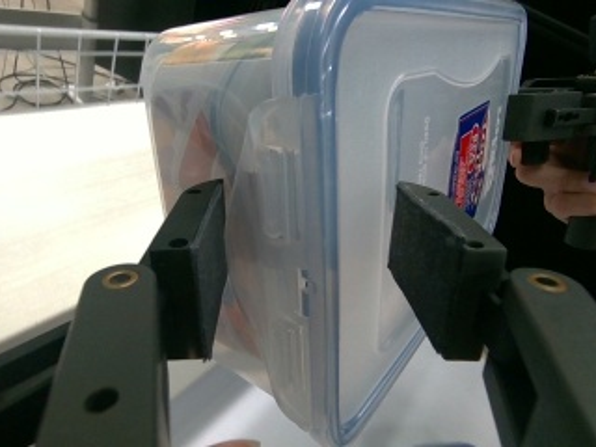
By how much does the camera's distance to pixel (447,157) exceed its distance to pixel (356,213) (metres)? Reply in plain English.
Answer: With pixel (356,213) set to zero depth, pixel (447,157) sits at 0.067 m.
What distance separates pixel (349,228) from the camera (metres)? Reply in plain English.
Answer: From the viewpoint of this photo, pixel (349,228) is 0.125 m away.
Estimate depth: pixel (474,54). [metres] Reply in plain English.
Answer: The depth at pixel (474,54) is 0.194 m.
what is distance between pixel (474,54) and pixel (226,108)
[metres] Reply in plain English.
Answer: The straight-line distance between pixel (474,54) and pixel (226,108) is 0.134 m.
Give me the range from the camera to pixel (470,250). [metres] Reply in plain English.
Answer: The distance between the lens and pixel (470,250) is 0.085 m.
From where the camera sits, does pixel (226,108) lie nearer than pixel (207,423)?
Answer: yes
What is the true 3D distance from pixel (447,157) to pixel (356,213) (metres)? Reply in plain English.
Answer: The actual distance between pixel (447,157) and pixel (356,213) is close to 0.090 m.
